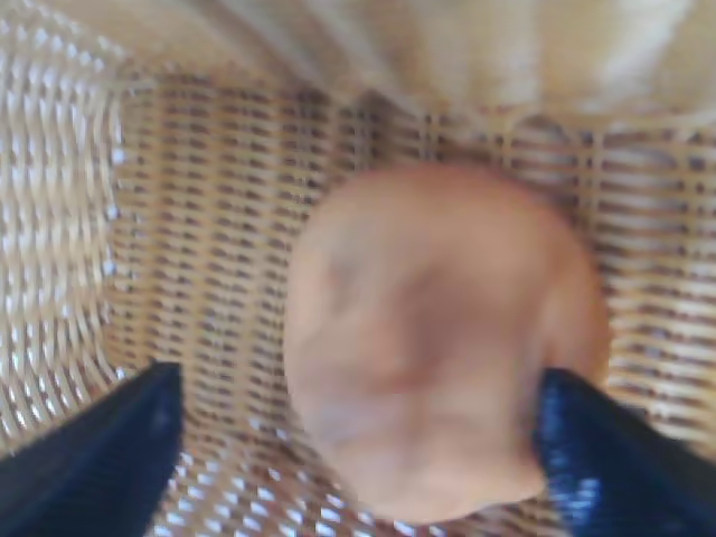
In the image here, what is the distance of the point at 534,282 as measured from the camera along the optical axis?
0.367 ft

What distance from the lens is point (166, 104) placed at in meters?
0.193

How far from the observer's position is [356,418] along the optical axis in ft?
0.364

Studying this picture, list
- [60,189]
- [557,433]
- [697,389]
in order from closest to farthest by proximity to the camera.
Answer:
[557,433]
[697,389]
[60,189]

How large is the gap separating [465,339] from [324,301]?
1.21 inches

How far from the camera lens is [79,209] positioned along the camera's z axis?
0.659ft

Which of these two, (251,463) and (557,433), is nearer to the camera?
(557,433)

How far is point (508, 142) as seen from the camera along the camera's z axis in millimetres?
156

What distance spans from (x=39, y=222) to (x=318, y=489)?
0.415 feet

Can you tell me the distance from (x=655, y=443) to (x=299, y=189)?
125mm

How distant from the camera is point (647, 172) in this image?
0.144 m

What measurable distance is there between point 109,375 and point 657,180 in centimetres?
19.0

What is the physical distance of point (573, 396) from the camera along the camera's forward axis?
96mm

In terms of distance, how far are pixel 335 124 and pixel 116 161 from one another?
0.274 feet

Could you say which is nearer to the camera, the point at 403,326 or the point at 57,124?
the point at 403,326

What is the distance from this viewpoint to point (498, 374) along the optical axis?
0.105 meters

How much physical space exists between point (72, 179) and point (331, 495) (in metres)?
0.135

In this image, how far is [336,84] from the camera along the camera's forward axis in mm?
163

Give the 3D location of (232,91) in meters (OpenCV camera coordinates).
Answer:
(-0.042, -0.053, 0.184)

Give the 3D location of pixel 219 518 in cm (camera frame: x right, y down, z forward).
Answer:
(-4.3, 8.0, 17.7)

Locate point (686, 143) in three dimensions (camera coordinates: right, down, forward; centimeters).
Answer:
(7.8, -2.7, 14.0)

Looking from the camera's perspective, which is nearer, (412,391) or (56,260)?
(412,391)

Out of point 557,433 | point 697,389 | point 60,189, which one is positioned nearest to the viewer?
point 557,433
